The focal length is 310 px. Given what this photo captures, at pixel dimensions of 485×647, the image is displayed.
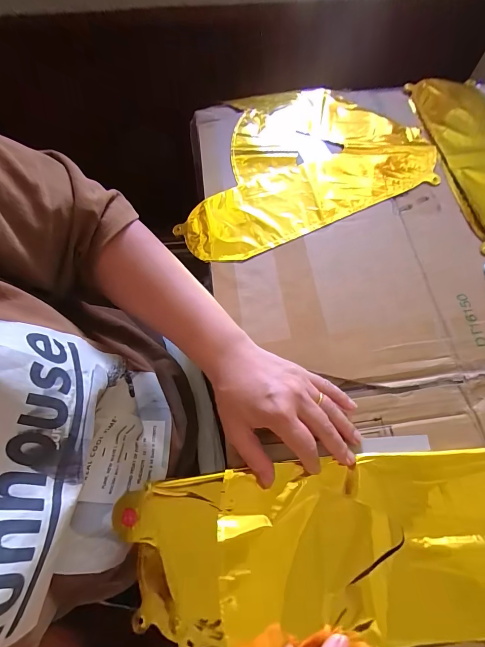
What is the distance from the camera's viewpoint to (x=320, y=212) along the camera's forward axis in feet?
1.34

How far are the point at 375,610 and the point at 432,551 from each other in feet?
0.21

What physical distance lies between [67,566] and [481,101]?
2.736ft

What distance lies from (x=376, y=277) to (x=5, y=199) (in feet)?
1.18

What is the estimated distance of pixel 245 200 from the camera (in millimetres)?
417

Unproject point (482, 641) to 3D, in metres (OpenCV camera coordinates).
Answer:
(0.180, 0.238, 0.233)

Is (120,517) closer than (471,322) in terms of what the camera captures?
Yes

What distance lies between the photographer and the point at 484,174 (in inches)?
17.51

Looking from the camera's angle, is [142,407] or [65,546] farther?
[142,407]

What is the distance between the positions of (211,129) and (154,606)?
59.1 cm

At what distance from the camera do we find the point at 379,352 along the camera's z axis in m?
0.33

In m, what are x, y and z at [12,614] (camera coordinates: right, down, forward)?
(-0.138, 0.176, 0.187)

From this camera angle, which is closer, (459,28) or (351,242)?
(351,242)

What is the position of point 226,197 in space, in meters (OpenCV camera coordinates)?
(-0.022, -0.171, 0.420)

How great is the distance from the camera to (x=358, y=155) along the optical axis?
1.482ft

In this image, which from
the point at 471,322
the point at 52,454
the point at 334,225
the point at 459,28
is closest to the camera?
the point at 52,454

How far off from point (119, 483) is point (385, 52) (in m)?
1.00

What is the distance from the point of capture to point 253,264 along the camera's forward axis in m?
0.38

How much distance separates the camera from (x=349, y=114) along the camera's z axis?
504 millimetres

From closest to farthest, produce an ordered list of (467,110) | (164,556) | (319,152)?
(164,556)
(319,152)
(467,110)

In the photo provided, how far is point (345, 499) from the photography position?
27.9cm

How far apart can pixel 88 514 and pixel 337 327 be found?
31.0 cm

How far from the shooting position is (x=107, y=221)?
0.28 metres
